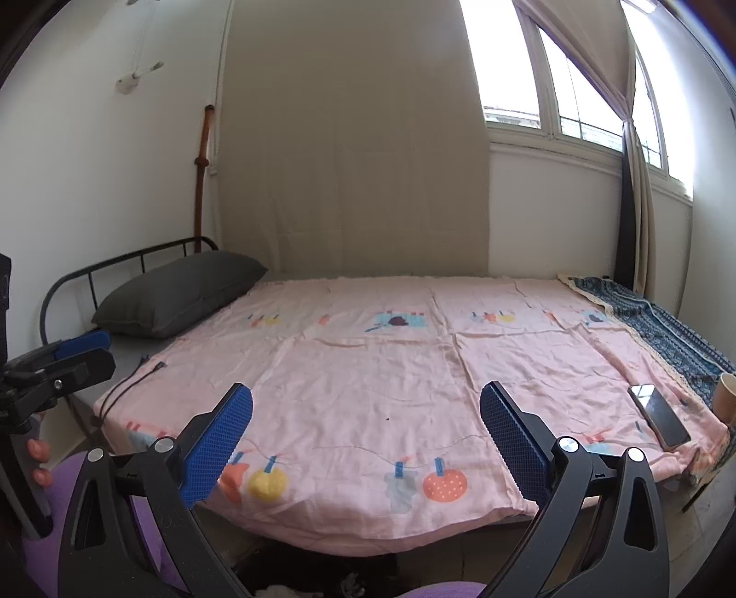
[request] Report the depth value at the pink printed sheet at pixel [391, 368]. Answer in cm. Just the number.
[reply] 47.1
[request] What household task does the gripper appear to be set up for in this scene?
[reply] Making or tidying a bed
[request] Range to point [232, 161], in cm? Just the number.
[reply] 108.3
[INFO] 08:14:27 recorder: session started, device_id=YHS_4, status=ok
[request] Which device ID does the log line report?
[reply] The log line reports the device ID YHS_4.
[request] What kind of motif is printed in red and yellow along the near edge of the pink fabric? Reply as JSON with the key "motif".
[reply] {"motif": "fruit"}
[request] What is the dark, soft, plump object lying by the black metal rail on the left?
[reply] A pillow
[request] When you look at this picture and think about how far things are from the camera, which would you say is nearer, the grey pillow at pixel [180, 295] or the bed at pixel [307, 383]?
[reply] bed
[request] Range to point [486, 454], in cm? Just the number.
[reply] 26.5
